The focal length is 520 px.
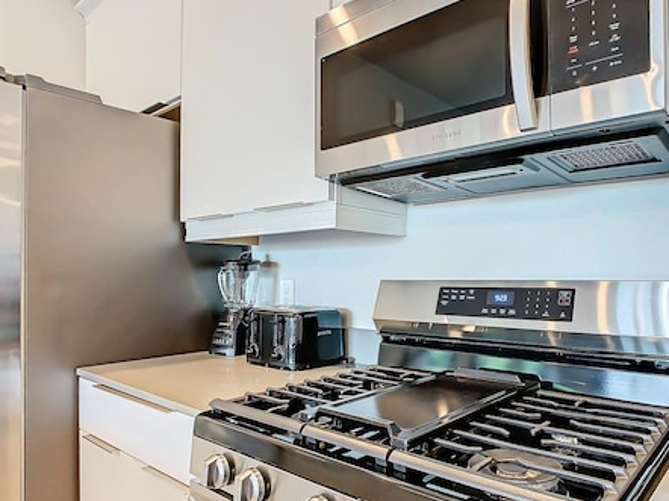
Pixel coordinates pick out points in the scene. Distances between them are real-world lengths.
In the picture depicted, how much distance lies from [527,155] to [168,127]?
1.40 metres

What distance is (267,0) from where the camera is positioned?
1.63 metres

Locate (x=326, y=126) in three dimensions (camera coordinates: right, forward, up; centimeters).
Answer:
(-2, 138, 32)

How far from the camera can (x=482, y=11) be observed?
1082mm

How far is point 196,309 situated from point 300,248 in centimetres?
48

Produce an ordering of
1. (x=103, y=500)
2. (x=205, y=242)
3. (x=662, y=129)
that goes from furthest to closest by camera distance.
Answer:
1. (x=205, y=242)
2. (x=103, y=500)
3. (x=662, y=129)

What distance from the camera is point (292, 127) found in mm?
1525

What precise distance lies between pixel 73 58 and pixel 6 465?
2.15 meters

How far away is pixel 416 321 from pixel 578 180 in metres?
0.56

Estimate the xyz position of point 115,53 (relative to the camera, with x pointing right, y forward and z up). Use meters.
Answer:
(-1.03, 2.62, 0.92)

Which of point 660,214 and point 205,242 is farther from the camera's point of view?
point 205,242

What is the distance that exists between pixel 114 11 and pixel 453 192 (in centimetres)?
206

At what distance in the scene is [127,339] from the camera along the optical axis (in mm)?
1849

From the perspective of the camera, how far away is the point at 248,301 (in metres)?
2.12

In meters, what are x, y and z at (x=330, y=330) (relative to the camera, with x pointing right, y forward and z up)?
(-0.01, 1.73, -0.27)

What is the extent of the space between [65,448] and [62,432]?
55mm

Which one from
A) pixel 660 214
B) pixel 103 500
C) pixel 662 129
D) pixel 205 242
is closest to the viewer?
pixel 662 129

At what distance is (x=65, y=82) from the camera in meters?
2.88

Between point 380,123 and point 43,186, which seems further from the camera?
point 43,186

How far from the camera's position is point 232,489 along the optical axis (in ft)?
3.27

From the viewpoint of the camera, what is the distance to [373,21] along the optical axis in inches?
50.5

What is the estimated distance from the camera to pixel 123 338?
6.03ft

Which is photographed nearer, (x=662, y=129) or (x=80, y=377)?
(x=662, y=129)
